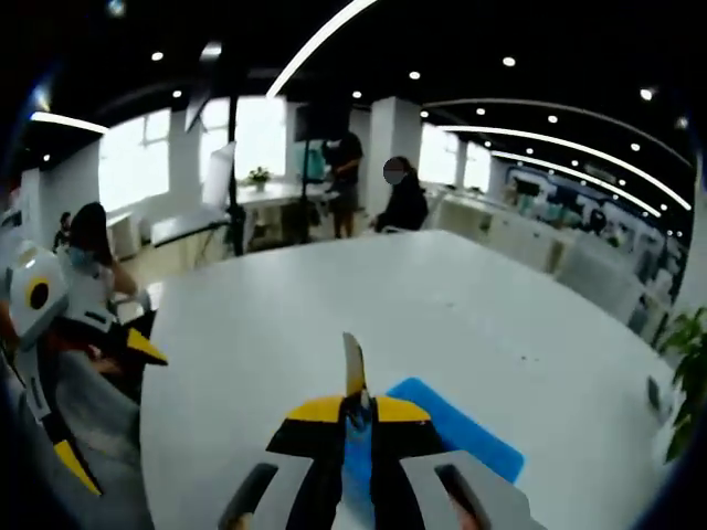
- Does pixel [414, 281] lie beyond 0.4 m of the camera? Yes or no?
- yes
- For the log: distance between pixel [424, 120] and pixel [414, 281] in m?
- 5.08 m
- Determine whether pixel [510, 218] is positioned at a distance of less than 1.3 m from the camera. Yes or no?
- no
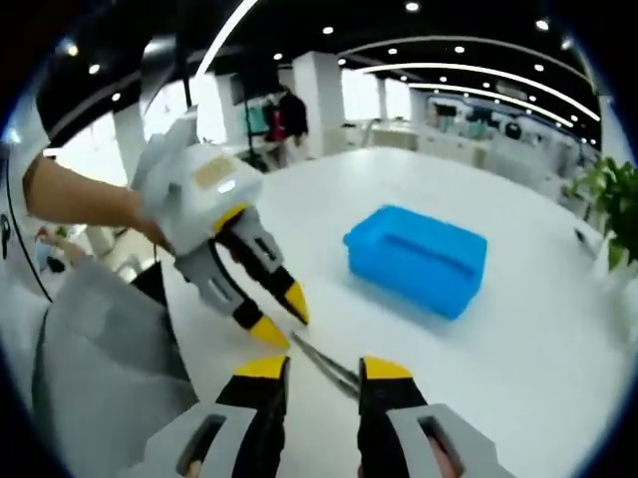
- Does pixel [321, 193] lie beyond 0.7 m of the camera? Yes or no?
- no
- For the log: distance between pixel [321, 193] and pixel [345, 421] in m?
- 0.49 m
- Determine whether pixel [460, 125] is positioned at a distance of less than 8 m from the camera. Yes or no?
- yes
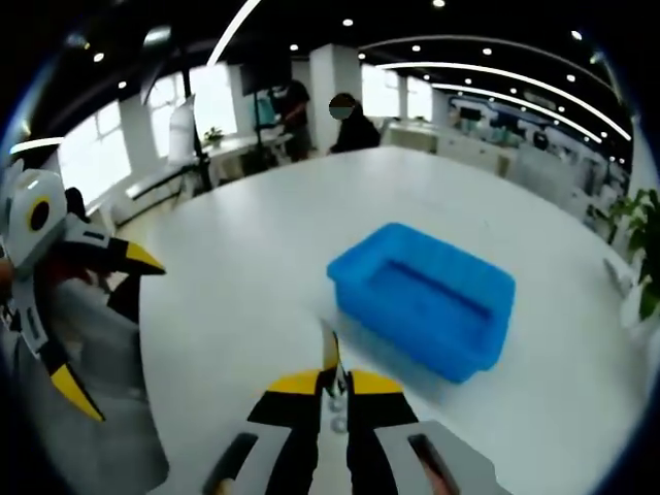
- Does pixel [393, 317] lie beyond 0.1 m of the camera? Yes or no?
- yes
- For the log: distance between pixel [393, 317] and pixel [381, 96] in m?
- 5.63 m
- Determine whether pixel [381, 96] is positioned at a distance of less than 8 m from the camera. Yes or no?
- yes
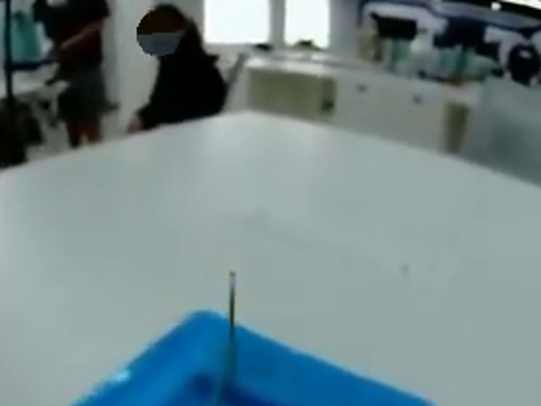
- Does pixel [382, 260] lie beyond 0.7 m of the camera? Yes or no?
- no
- For the log: distance between pixel [382, 260] and pixel [312, 114] in m?
- 3.22 m
- Determine whether pixel [455, 170] is positioned at a distance of less than 2 m from the camera. Yes or no?
- yes
